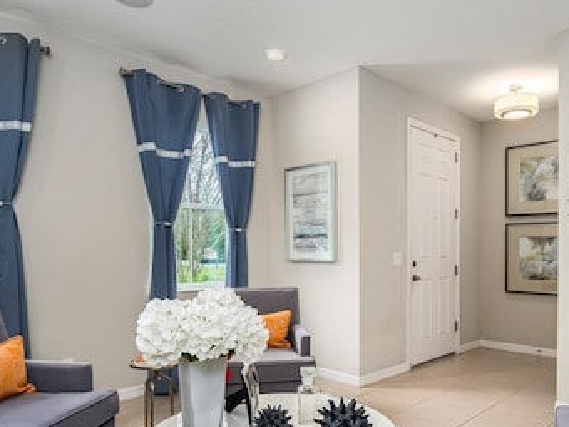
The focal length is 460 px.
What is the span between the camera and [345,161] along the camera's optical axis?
413 cm

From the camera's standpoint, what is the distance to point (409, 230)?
14.6ft

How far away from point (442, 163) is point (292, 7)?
2.53m

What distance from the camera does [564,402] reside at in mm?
2888

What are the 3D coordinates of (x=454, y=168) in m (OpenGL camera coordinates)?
(1.96, 0.51, -5.05)

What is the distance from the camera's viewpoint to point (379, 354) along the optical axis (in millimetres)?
4025

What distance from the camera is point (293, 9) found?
126 inches

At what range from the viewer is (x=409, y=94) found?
455 cm

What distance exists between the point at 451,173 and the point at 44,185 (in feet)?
12.6

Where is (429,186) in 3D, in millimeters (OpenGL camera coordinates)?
(1561, 282, -4719)

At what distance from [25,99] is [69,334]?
166 centimetres

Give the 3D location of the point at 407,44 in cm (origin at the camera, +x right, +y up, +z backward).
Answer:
(98, 131, -359)

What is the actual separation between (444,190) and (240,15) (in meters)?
2.80

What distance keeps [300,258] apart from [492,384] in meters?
2.13

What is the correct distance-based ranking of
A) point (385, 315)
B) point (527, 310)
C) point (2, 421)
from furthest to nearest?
point (527, 310) → point (385, 315) → point (2, 421)

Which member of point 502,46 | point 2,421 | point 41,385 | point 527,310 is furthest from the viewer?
point 527,310

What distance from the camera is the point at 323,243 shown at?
425cm

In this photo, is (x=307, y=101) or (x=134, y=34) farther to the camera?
(x=307, y=101)

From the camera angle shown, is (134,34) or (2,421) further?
(134,34)

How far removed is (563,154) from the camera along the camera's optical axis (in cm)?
310

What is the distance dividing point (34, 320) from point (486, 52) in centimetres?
395

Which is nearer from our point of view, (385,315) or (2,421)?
(2,421)

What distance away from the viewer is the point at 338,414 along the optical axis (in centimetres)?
165
